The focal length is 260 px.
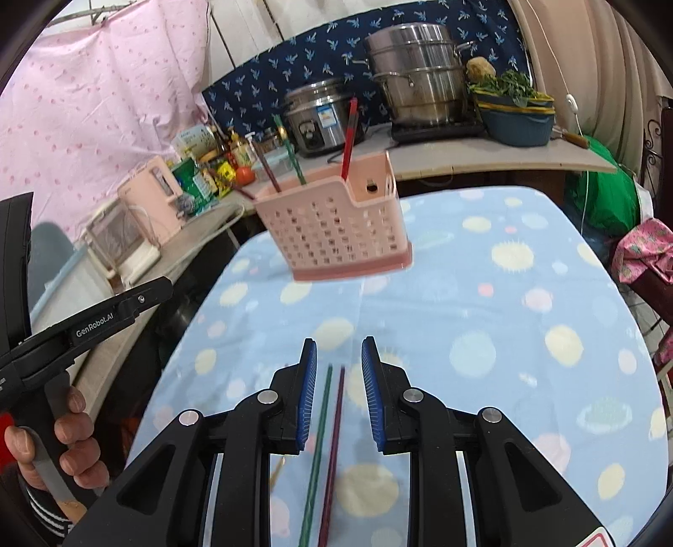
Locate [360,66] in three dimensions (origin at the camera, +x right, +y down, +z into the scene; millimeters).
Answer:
(87, -854, 766)

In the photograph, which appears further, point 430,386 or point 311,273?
point 311,273

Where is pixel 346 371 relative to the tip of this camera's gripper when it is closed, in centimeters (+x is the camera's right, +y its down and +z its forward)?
(0.8, 5.6, 13.2)

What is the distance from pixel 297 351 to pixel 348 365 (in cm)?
7.1

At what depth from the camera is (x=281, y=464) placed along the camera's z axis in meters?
0.20

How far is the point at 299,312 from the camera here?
352 millimetres

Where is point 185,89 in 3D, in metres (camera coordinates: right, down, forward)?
(-0.687, -0.868, 0.771)

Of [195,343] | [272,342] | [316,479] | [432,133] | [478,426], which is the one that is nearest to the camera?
[478,426]

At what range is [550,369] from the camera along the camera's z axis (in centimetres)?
17.2

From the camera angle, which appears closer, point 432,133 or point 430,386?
point 430,386

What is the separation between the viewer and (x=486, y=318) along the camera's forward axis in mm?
241

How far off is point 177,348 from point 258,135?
109.1 cm

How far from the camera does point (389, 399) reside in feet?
0.26

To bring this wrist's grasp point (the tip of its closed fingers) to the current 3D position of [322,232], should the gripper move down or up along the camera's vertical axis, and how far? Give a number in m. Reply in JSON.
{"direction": "up", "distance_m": 0.101}

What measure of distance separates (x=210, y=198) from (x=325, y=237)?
69.1 centimetres

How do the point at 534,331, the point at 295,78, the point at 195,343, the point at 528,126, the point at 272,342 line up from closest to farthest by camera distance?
the point at 534,331, the point at 272,342, the point at 195,343, the point at 528,126, the point at 295,78

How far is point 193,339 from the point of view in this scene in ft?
1.28

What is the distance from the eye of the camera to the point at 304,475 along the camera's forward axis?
0.19m

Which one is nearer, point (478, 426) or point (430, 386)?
point (478, 426)

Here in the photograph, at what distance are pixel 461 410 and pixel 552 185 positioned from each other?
694 millimetres

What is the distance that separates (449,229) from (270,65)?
3.451 feet

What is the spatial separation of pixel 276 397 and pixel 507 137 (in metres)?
0.73

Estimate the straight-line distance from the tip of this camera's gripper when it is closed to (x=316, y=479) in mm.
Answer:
149

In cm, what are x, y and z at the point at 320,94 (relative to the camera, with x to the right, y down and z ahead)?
(-5.8, -60.4, 67.4)

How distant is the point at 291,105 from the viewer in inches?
28.35

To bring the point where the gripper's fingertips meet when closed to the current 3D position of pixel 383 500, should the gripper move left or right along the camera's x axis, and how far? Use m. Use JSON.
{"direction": "right", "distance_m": 0.035}

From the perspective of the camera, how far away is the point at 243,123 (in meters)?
1.05
